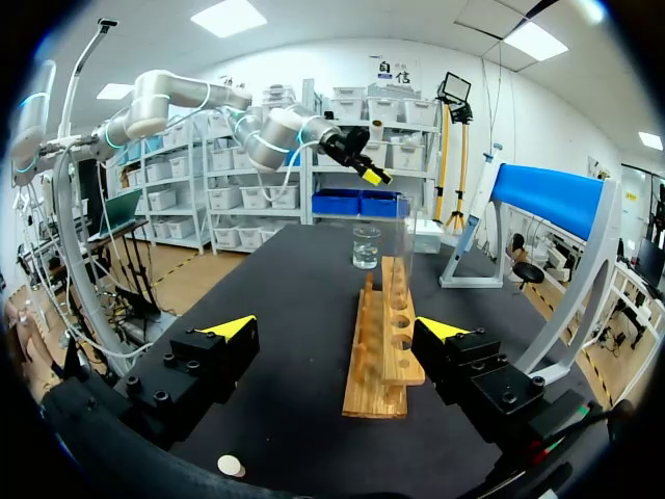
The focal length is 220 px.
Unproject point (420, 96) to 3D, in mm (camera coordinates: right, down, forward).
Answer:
(915, -1619, 1886)

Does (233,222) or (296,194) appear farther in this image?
(233,222)

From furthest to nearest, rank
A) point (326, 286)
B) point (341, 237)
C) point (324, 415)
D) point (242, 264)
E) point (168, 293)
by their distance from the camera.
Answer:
1. point (168, 293)
2. point (341, 237)
3. point (242, 264)
4. point (326, 286)
5. point (324, 415)

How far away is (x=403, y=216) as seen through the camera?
0.669 feet

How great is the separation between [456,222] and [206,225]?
2.937 meters

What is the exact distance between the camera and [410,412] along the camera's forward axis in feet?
0.582

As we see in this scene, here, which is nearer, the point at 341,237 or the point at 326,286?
the point at 326,286

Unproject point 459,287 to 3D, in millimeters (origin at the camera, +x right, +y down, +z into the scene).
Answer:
(265, 94, 414)

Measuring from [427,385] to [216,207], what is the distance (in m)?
2.446

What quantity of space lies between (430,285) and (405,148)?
1.560 meters

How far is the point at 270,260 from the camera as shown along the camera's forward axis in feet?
1.782

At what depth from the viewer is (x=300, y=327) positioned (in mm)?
320

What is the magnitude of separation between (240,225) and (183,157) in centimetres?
111.3

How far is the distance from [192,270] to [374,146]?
2150mm

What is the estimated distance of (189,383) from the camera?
46 millimetres

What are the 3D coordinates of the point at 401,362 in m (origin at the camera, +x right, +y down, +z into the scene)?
(0.055, 0.100, 0.160)

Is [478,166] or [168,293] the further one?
[478,166]

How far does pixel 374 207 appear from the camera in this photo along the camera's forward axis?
1841 millimetres

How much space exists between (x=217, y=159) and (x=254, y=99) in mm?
924

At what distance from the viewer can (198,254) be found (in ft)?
7.652

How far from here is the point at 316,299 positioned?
0.391 metres

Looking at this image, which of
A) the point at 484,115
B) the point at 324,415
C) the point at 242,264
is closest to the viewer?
the point at 324,415

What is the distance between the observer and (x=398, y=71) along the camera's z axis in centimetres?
181.7
